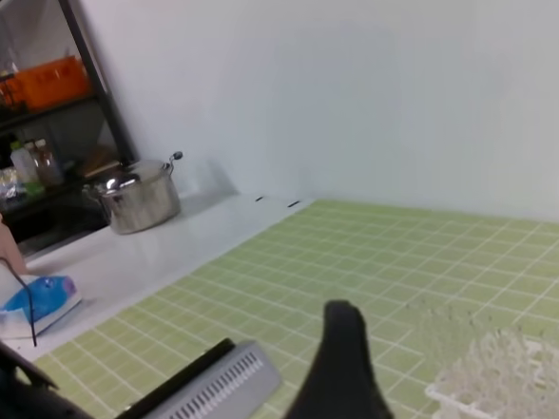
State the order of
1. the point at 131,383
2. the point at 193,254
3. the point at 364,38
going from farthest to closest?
the point at 193,254 → the point at 364,38 → the point at 131,383

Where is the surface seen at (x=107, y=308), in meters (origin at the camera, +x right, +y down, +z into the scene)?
(-0.308, 0.178, 1.033)

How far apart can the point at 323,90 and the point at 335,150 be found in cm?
12.5

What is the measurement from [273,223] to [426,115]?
1.323ft

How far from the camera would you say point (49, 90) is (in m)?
1.94

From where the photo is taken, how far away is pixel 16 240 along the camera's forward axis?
2.26 meters

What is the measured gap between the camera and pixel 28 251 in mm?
2061

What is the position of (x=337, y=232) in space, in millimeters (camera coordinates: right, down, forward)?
(108, 42, 1067)

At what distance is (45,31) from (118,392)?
1.74 meters

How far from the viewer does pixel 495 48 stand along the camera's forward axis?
32.91 inches

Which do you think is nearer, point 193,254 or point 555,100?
point 555,100

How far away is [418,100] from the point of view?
3.206ft

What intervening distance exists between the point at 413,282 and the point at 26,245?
174.8 centimetres

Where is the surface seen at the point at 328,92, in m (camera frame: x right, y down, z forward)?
(0.095, -0.228, 1.137)

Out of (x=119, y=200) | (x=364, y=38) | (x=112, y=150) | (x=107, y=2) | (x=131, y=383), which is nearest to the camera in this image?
(x=131, y=383)

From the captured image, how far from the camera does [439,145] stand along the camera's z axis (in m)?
0.98

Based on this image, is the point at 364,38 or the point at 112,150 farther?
the point at 112,150

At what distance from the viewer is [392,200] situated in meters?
1.12

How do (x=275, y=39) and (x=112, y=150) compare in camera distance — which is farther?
(x=112, y=150)

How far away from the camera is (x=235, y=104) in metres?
1.40

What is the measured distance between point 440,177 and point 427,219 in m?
0.08

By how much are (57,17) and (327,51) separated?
1.26 meters

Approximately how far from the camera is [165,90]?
163.8 centimetres
